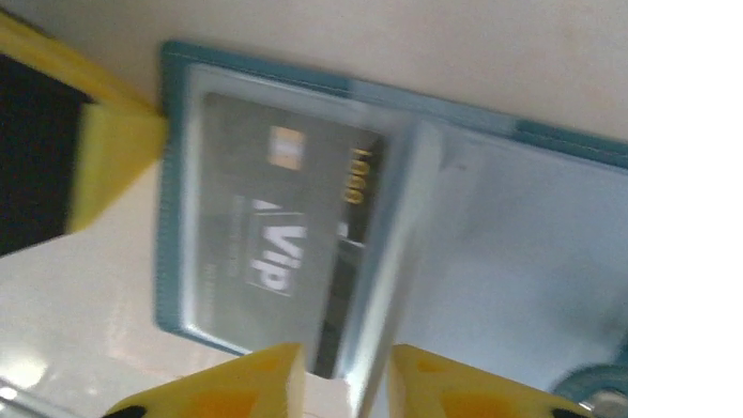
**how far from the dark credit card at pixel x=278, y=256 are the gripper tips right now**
It's 5.5 centimetres.

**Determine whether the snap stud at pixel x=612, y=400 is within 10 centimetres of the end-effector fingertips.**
Yes.

